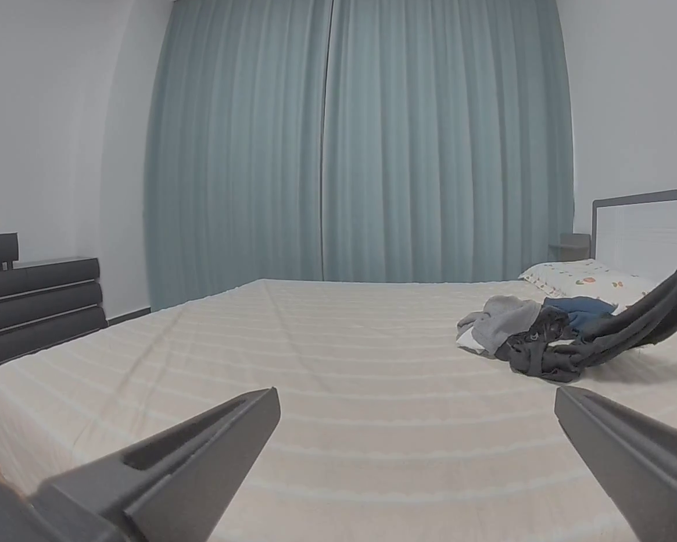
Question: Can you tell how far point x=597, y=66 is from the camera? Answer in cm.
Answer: Its depth is about 103.3 cm.

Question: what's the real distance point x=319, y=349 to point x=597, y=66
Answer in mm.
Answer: They're about 1988 mm apart.

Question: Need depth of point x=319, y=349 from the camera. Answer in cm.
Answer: 77.8 cm.

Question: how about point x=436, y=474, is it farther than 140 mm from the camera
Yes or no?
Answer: yes

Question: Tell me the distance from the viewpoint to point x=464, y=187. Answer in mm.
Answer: Roughly 1732 mm.

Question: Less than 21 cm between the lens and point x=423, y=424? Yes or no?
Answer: no

